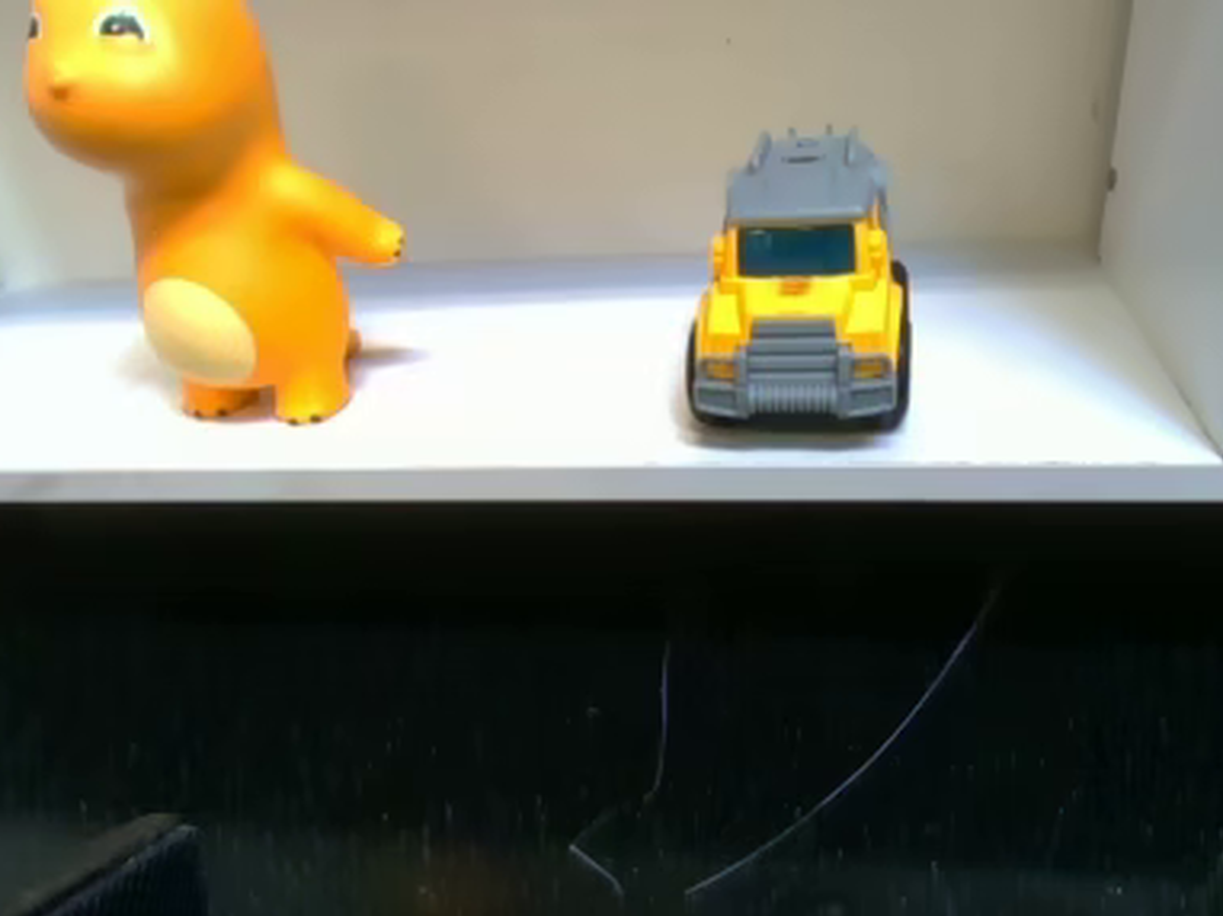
Input: Is the yellow toy truck located at (801, 334) located up or down from the orange plush toy located at (152, 94), as seen in the picture?
Output: down
Input: Say right or left: which way should the yellow toy truck located at (801, 334) move to be centred horizontally in this photo?
Output: left
Input: width of the yellow toy truck located at (801, 334) less than 9 cm? Reply YES or NO.
Output: YES.
